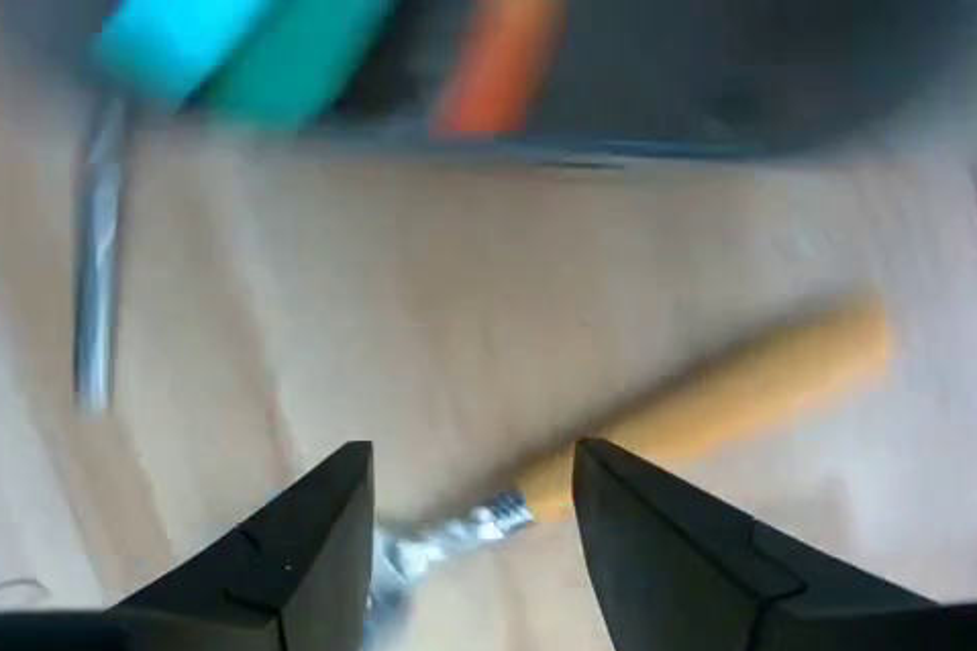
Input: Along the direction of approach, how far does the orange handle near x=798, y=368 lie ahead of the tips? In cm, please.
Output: 5.4 cm
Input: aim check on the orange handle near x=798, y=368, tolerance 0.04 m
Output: No
